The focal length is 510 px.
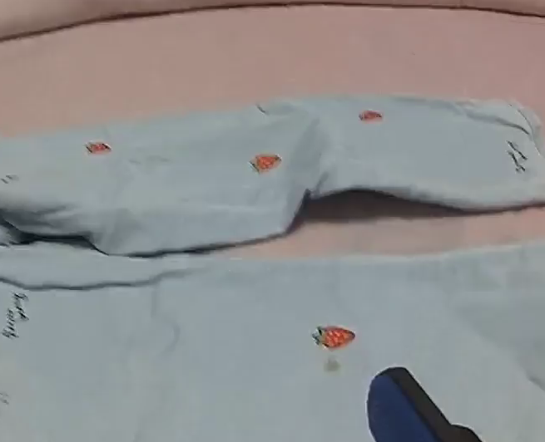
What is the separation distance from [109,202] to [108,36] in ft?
0.969

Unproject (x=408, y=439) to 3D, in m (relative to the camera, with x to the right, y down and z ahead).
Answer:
(0.031, 0.046, 0.100)

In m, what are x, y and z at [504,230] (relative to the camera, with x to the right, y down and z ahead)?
(0.154, 0.006, 0.313)

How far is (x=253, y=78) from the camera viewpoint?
432 mm

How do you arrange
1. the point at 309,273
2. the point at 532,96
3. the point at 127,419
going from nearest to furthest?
1. the point at 127,419
2. the point at 309,273
3. the point at 532,96

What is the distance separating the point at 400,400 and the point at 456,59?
1.424 feet

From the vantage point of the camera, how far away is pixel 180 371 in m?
0.234

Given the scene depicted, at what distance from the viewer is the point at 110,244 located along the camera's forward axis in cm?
28.9

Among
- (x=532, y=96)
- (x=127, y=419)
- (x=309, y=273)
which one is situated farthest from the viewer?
(x=532, y=96)

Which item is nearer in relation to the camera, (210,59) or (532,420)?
(532,420)

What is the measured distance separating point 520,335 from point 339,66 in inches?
11.25

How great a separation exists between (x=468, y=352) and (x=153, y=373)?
0.537ft

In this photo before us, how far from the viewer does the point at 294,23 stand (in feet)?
1.666

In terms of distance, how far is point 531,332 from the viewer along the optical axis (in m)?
0.261

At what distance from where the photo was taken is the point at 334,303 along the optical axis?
10.67 inches

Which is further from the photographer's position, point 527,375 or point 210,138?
point 210,138

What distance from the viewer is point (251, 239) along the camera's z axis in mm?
306

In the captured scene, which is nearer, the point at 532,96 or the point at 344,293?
the point at 344,293

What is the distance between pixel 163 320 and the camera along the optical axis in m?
0.256

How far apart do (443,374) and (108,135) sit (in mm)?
266

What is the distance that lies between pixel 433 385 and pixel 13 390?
0.206 meters

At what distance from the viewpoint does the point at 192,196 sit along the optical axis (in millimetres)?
304

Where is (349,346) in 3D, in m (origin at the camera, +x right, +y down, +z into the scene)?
(0.040, 0.062, 0.250)
